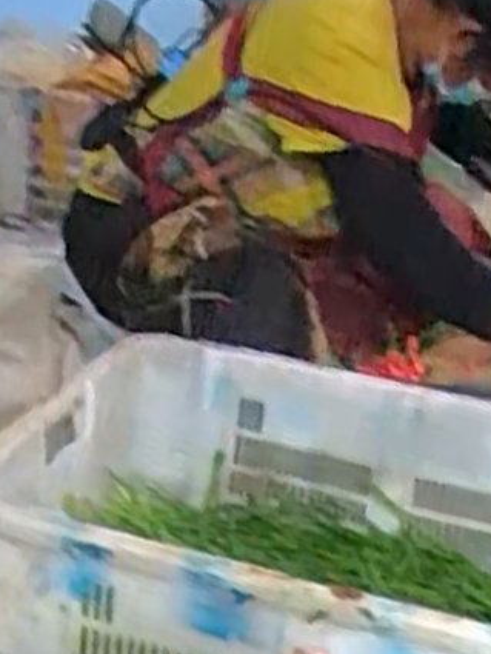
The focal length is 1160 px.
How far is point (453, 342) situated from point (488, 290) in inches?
4.33

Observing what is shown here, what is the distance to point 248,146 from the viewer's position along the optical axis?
56.05 inches

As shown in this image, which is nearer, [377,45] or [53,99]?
[377,45]

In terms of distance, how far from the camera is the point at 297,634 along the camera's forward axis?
942mm

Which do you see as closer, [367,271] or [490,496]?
[490,496]

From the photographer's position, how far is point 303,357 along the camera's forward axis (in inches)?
53.34

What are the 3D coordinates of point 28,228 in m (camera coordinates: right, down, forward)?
(-0.474, -0.216, 2.572)

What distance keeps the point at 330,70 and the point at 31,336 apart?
1012mm

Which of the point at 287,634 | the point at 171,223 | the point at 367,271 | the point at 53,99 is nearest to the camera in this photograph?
the point at 287,634

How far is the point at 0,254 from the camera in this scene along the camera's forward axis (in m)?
2.528

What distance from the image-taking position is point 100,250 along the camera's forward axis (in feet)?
4.910

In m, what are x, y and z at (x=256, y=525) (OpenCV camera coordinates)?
(0.013, 0.238, 1.393)

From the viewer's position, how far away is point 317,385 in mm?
1310

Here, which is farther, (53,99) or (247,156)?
(53,99)

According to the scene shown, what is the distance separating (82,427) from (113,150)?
1.477ft

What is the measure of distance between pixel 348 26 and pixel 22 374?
983mm

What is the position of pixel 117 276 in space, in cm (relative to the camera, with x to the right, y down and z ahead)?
(-15.6, -6.2, 143.2)

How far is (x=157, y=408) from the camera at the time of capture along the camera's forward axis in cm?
138.0

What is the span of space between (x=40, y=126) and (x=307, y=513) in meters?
1.416

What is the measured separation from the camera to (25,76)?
8.528 ft

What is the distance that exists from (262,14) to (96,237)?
1.170 feet

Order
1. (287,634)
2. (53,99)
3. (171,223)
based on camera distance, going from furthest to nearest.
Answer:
(53,99), (171,223), (287,634)

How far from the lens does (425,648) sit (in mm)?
911
